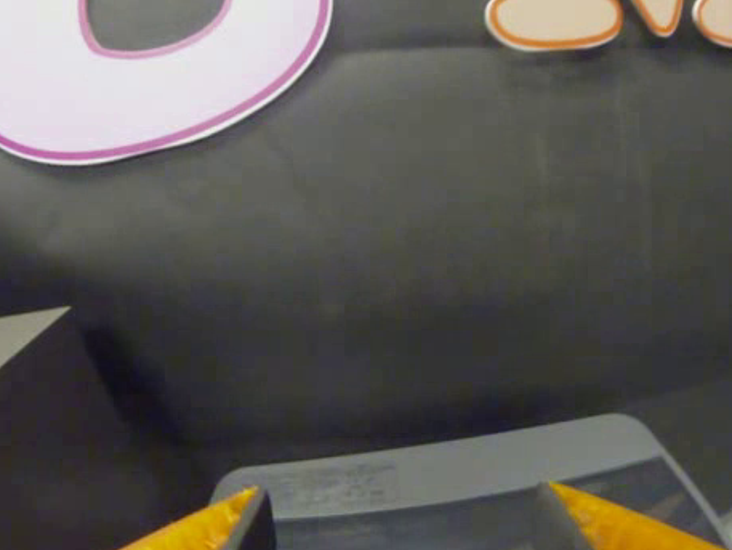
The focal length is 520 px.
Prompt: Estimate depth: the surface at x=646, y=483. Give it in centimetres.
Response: Its depth is about 33 centimetres.

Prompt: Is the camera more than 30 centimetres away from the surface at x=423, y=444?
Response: yep

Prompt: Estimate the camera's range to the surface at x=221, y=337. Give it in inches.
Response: About 14 inches from the camera.

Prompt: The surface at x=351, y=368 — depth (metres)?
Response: It's about 0.39 metres away.

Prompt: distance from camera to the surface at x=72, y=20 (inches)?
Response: The surface at x=72, y=20 sits about 11 inches away.

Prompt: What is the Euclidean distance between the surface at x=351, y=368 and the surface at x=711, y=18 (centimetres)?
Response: It's about 45 centimetres.

